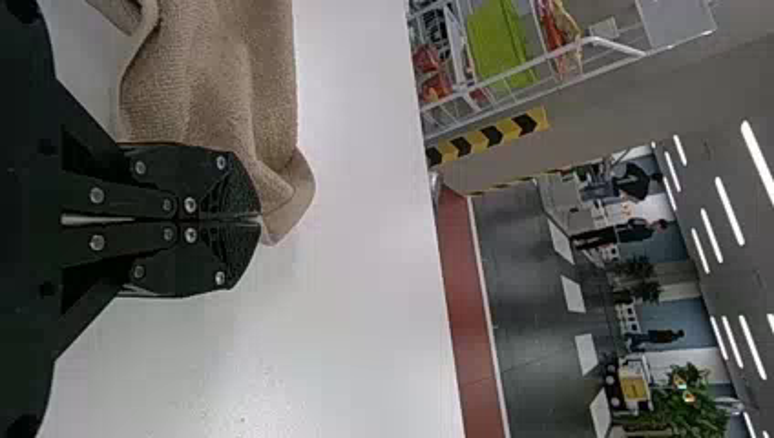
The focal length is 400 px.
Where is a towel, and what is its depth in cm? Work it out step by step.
Location: (209, 72)
Opposite edges: (116, 130), (296, 106)
Size in the image = √((296 − 116)² + (130 − 106)²) = 182 px
Actual size ≈ 11.6 cm
Depth = focal length × actual size ÷ size in the image = 400 × 11.6 ÷ 182 = 25.5 cm
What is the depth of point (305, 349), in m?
0.268
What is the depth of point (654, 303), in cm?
1089.7
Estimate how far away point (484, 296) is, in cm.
301.7
